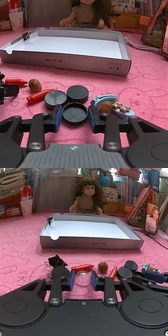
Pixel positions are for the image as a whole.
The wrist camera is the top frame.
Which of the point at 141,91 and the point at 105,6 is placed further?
the point at 105,6

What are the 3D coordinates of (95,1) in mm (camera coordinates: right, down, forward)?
(51, -339, 467)

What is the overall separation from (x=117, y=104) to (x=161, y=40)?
0.366 m

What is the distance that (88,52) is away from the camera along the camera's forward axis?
0.344 meters

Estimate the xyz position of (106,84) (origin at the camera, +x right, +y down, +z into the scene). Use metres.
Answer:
(0.042, 0.001, 0.237)

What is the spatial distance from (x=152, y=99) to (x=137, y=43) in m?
0.299

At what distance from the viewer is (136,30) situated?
56.0 cm

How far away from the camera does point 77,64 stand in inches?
10.13

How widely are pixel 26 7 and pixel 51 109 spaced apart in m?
0.620

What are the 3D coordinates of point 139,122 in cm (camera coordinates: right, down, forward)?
(3.9, 2.7, 8.4)

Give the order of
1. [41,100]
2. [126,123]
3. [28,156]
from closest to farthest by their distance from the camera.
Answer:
[28,156]
[126,123]
[41,100]

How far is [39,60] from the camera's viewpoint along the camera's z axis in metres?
0.266

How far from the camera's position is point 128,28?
22.63 inches

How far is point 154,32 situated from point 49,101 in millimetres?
424

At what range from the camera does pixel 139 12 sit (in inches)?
20.96

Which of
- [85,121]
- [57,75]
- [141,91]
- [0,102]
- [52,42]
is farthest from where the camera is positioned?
[52,42]

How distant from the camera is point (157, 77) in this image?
0.853 ft

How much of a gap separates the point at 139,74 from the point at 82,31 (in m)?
0.265

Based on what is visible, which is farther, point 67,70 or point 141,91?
point 67,70

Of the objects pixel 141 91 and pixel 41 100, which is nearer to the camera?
pixel 41 100

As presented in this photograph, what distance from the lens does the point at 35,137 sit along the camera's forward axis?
0.064 m

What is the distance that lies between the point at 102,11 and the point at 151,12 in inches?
11.04

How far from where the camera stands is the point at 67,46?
0.372m
